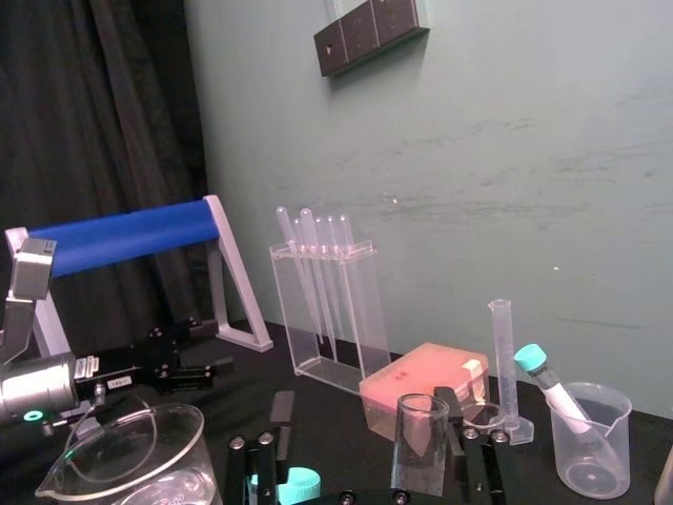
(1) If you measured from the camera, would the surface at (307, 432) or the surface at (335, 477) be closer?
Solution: the surface at (335, 477)
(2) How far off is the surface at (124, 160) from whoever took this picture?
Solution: 98.5cm
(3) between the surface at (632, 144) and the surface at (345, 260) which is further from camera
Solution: the surface at (632, 144)
